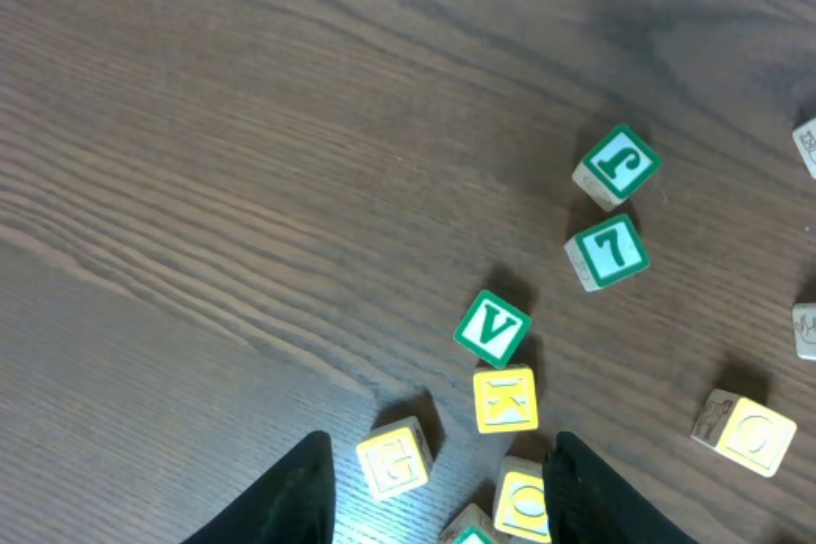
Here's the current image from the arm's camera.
- Relative to my gripper, is the yellow-edged block at (502, 385) on the left or the right?
- Right.
- What's the distance between the gripper's fingertips and the yellow block at (741, 429) (cm)?
- 21.5 centimeters.
- Can you tell how far the yellow-edged block at (502, 385) is from the camera (cm)?
- 25.5 centimeters.
